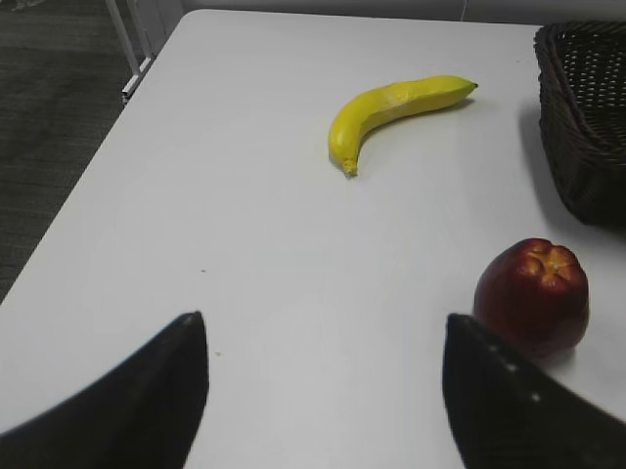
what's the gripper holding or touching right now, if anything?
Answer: Nothing, it's empty.
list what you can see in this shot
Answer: A banana, a dark red apple, part of a dark woven basket, and two dark blurry gripper fingers over a white table, with a dark floor at the side.
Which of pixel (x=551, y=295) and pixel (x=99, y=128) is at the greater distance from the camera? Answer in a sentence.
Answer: It would be pixel (x=99, y=128).
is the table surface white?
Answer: Yes, it's white.
